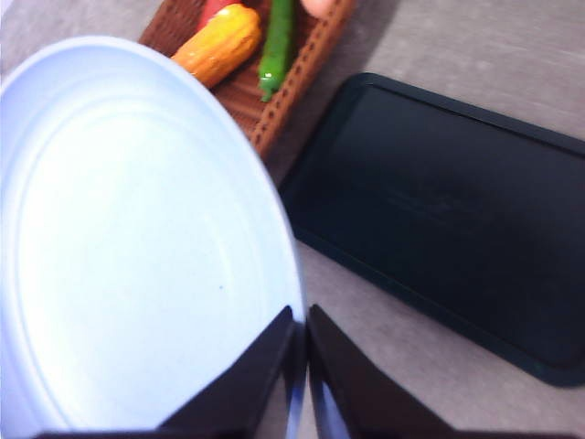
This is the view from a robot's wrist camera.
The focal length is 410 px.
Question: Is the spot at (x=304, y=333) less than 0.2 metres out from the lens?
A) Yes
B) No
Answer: A

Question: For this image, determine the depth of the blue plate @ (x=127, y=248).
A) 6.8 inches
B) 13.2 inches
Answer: A

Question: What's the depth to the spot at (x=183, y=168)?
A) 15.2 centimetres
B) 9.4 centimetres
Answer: A

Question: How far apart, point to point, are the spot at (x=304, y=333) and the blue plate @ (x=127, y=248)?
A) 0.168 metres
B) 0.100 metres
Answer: B

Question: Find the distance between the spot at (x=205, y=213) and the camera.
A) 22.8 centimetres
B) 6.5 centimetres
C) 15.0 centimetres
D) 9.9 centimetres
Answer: C

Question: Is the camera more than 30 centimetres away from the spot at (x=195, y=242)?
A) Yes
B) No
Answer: B

